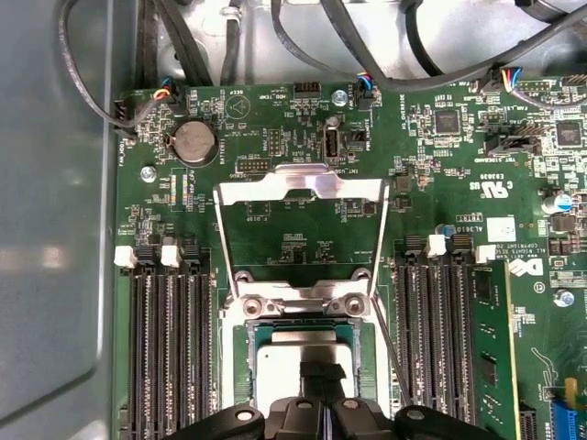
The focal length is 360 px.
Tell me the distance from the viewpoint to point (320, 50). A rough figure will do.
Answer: 20 centimeters
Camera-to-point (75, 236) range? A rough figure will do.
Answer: 15 centimeters
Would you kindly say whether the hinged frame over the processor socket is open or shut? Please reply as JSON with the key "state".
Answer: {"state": "open"}
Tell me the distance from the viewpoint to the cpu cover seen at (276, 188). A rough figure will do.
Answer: 13 centimeters
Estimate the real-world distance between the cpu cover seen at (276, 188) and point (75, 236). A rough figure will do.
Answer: 9 centimeters
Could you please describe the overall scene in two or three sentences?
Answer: The photo looks down on a green computer circuit board mounted in a metal case, with a processor socket in the middle and banks of dark memory slots on either side. Black cables run across the top, and a round coin battery sits toward the upper left. A black gripper reaches in from the bottom edge, in front of the socket.
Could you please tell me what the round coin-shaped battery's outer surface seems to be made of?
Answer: Shiny metal
